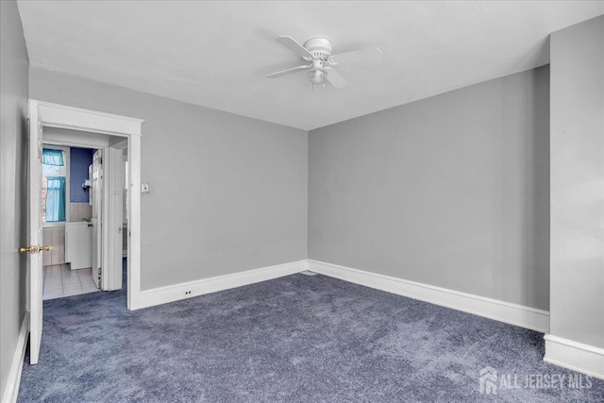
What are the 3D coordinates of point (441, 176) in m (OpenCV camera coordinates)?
(1.68, -0.30, 3.75)

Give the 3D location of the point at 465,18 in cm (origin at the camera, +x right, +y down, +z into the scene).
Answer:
(117, -131, 222)

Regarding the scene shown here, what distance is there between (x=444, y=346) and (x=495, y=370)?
428mm

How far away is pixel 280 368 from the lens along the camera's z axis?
2.34m

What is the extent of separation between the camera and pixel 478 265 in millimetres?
3416

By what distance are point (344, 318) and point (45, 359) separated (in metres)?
2.60

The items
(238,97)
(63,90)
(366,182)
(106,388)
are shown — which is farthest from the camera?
(366,182)

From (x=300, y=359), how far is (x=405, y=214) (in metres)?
2.40

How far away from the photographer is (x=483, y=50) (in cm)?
267

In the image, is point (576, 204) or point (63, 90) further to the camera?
point (63, 90)

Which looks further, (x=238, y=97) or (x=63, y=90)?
(x=238, y=97)

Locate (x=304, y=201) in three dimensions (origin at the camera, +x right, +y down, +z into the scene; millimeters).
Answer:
(41, 0, 5441)

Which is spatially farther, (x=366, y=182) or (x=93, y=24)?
(x=366, y=182)

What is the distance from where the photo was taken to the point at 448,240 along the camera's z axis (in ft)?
12.1

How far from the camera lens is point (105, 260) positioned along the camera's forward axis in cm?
432

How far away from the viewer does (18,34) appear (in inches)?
85.7

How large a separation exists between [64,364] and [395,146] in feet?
13.4

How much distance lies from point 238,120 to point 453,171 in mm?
2963

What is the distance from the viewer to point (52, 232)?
5.89 metres

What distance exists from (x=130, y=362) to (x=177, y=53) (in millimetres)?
2566

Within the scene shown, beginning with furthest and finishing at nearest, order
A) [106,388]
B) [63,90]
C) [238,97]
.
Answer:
[238,97] → [63,90] → [106,388]

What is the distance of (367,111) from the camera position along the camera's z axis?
441cm

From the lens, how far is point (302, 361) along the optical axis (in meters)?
2.43
